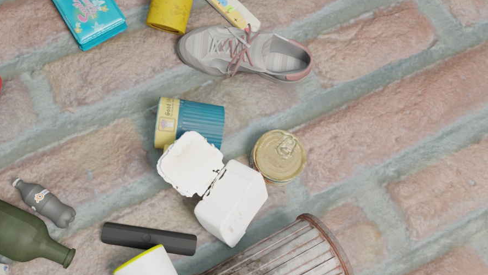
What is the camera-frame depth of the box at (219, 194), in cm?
73.8
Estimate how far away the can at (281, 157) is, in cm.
81.3
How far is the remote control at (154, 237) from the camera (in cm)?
77.8
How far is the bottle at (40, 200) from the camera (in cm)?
77.7
